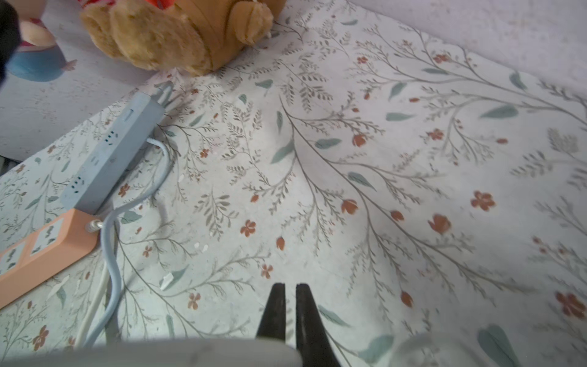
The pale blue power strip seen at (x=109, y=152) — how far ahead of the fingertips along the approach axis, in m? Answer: 0.199 meters
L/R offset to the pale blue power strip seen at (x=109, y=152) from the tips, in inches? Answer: Left by 9.7 inches
